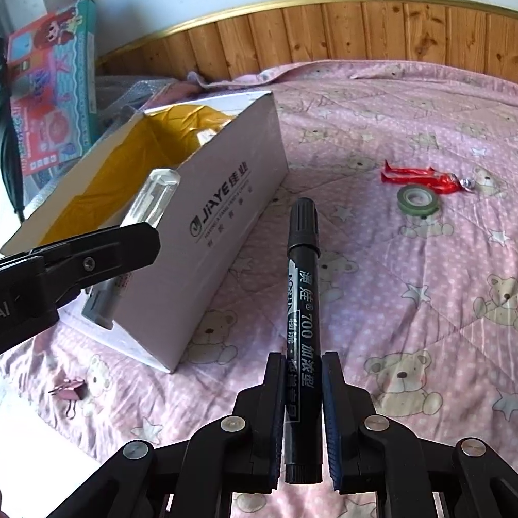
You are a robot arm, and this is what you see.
Estimate depth: the box seen at (204, 227). In cm, please. No need to be exact. Say it as you would aloud.
Answer:
twenty-seven centimetres
Estimate the distance from the camera to the black marker. In cm, please. No need to be exact. Say it as you would aloud.
Answer:
ten centimetres
